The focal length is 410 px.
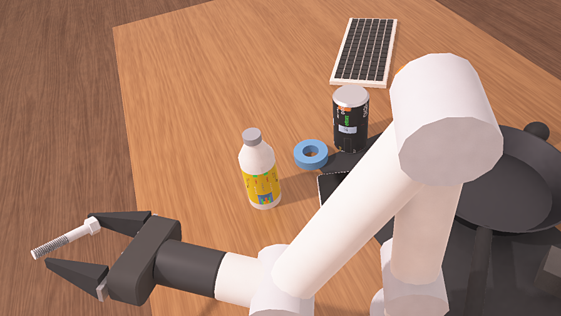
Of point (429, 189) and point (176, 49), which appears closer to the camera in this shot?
point (429, 189)

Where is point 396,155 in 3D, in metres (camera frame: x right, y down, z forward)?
(0.087, -0.002, 0.309)

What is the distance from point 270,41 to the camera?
1144 mm

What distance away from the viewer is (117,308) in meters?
1.43

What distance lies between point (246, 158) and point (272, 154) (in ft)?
0.14

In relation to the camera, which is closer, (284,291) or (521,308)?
(284,291)

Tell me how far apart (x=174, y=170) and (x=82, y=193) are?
3.975 feet

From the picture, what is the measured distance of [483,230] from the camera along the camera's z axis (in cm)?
60.5

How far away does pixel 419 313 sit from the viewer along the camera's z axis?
0.46 metres

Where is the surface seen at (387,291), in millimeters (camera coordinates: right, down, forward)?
(118, 148, 457)

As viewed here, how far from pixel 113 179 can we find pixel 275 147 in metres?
1.28

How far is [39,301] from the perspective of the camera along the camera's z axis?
1.48 meters

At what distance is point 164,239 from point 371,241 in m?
0.34

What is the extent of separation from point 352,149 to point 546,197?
1.089ft

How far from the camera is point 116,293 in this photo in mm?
432

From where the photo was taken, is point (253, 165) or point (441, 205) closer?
point (441, 205)

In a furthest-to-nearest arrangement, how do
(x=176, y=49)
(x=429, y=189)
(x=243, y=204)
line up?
(x=176, y=49), (x=243, y=204), (x=429, y=189)

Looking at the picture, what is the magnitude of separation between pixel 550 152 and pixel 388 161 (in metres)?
0.54

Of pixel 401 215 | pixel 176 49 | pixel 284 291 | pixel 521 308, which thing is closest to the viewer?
pixel 401 215

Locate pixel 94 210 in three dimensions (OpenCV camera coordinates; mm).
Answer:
(-794, 223, 1756)

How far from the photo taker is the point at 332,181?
75.3cm

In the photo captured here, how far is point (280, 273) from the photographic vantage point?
0.41 meters

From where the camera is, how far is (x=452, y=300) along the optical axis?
1.918 feet
